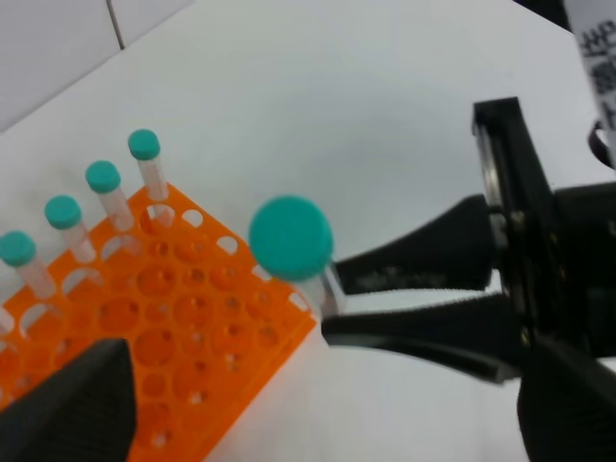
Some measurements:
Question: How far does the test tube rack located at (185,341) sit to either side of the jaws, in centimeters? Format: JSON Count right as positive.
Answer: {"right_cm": -8.4}

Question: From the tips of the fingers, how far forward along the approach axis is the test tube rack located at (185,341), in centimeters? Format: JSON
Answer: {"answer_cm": 21.4}

